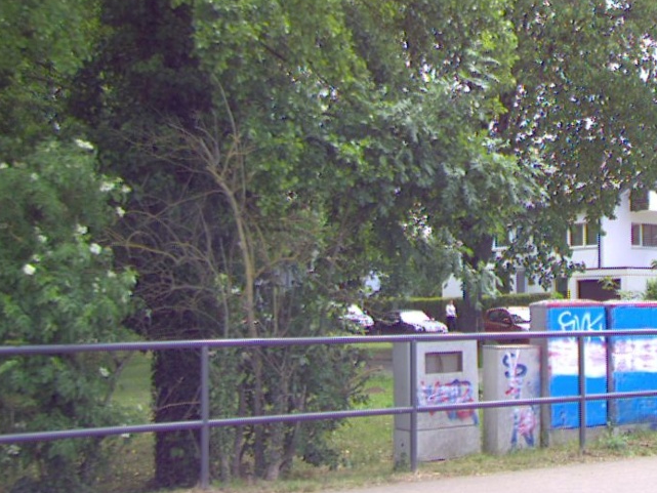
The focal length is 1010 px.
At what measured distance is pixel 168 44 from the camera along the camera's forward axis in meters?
10.1

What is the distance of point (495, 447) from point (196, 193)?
11.9 feet

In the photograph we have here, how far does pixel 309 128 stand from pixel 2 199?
268 centimetres

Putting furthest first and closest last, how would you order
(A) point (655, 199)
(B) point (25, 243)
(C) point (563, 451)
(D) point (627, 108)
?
(A) point (655, 199), (D) point (627, 108), (C) point (563, 451), (B) point (25, 243)

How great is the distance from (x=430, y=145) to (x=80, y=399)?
13.0 ft

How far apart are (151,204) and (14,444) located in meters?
2.99

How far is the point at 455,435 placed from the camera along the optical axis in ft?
31.4

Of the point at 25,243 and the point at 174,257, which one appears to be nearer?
the point at 25,243

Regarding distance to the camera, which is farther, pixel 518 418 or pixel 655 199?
pixel 655 199

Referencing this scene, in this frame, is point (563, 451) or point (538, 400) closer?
point (563, 451)

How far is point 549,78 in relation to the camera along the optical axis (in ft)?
103

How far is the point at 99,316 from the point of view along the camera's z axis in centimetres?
823

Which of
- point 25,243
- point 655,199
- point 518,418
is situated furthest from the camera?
point 655,199

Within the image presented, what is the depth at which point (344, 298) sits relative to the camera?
9.28 m

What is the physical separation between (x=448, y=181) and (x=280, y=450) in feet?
9.26

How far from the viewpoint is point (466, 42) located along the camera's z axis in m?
9.55

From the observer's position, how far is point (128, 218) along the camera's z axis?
9853 millimetres

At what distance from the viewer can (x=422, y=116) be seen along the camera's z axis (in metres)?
9.13

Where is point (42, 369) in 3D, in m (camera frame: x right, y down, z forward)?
(-2.11, 0.88, 7.65)

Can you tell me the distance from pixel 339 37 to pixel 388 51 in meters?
0.77

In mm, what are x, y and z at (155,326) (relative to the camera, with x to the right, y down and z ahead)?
(-1510, 683, 9000)

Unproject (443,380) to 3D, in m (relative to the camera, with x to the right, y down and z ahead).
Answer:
(1.11, 1.23, 9.53)

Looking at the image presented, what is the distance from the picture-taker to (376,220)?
975 cm
